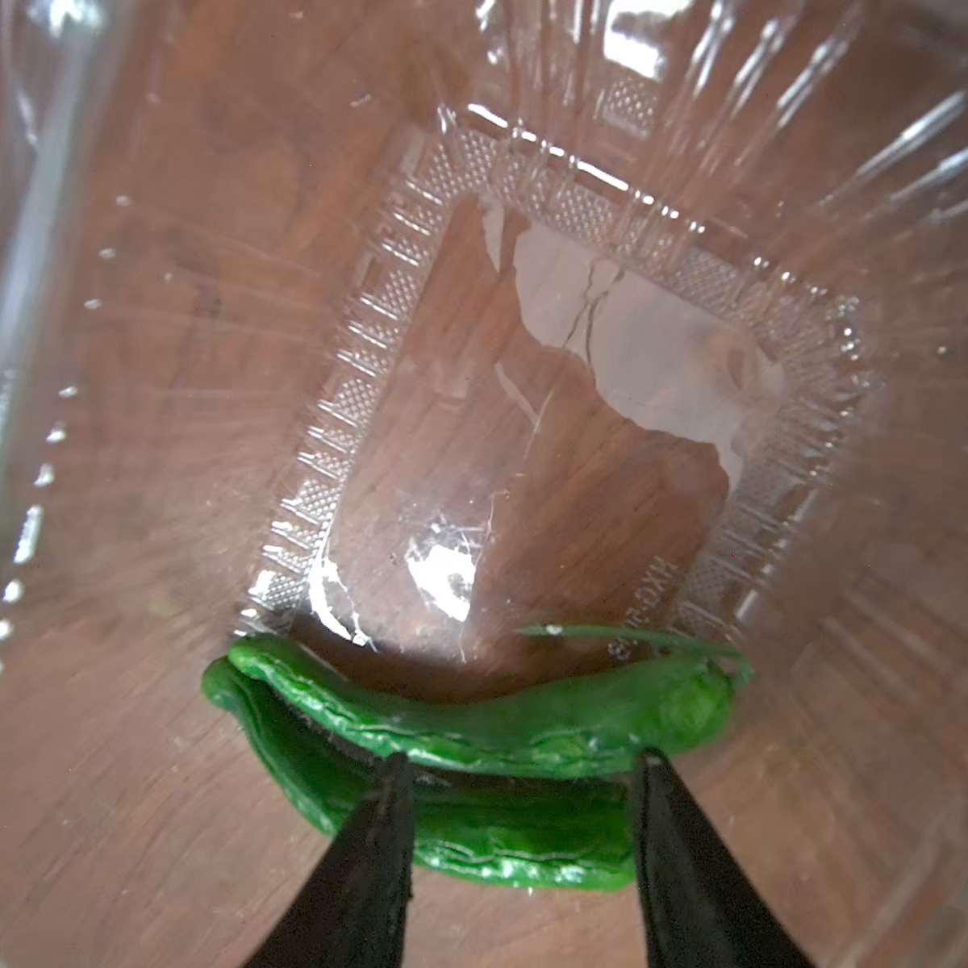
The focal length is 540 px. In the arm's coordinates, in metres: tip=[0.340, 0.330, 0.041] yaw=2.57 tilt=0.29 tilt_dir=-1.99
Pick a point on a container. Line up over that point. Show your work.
Container: at (794, 331)
Where the gripper would land: (543, 751)
Offset right in the image ≈ 0.046 m
Offset up in the image ≈ 0.075 m
Image right, in the arm's axes = (cos(yaw), sin(yaw)) = (cos(2.57), sin(2.57)) = (-0.841, 0.541)
Image up, in the arm's axes = (-sin(yaw), cos(yaw)) = (-0.541, -0.841)
Move = offset right × image right + offset up × image up = 0.046 × (-0.841, 0.541) + 0.075 × (-0.541, -0.841) = (-0.079, -0.038) m
Goal = tip + move = (0.340, 0.330) + (-0.079, -0.038) = (0.261, 0.292) m
Length of the move = √((-0.079)² + (-0.038)²) = 0.088 m
Lined up before moving (within 0.02 m)? 0.088 ≥ 0.02, so no
